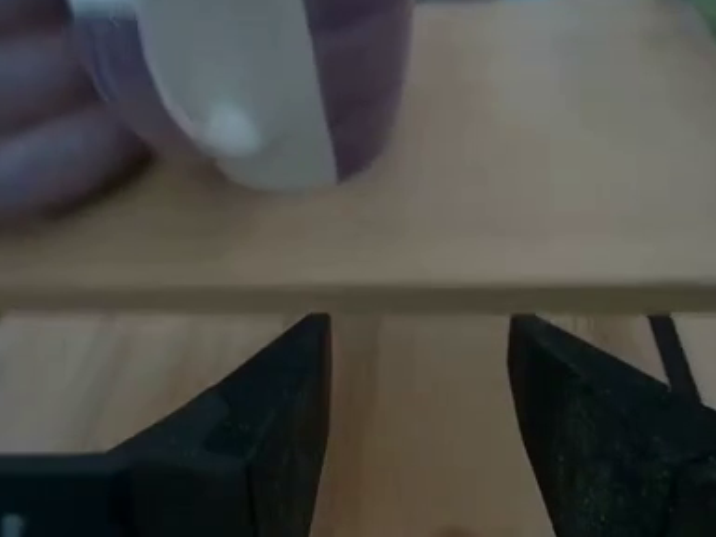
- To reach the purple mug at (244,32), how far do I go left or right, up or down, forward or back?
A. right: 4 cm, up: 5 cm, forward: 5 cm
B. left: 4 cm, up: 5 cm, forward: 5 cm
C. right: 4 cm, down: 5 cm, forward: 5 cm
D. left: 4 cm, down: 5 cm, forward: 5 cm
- B
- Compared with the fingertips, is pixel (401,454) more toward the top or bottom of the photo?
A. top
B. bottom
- B
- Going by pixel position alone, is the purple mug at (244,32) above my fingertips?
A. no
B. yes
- B
